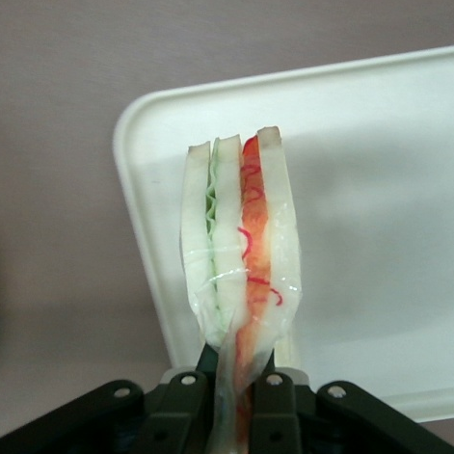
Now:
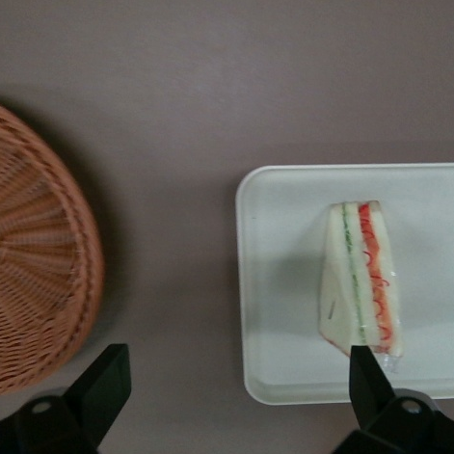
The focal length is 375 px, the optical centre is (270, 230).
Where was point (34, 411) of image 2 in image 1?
on the gripper
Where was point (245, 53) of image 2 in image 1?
out of view
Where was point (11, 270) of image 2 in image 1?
out of view
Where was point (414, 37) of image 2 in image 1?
out of view
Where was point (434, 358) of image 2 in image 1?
out of view
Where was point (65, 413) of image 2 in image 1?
on the gripper
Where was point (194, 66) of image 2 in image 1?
out of view
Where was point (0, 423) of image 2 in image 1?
on the gripper
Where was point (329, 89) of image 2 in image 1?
out of view
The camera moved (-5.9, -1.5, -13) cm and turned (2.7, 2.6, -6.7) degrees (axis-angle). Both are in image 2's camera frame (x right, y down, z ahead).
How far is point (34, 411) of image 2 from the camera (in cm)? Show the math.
Same point in image 1: it moves with the camera, so can't triangulate
Estimated depth ≈ 10.1 cm
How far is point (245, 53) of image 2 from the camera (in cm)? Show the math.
Same point in image 1: out of view, so can't triangulate
Estimated depth ≈ 33.1 cm
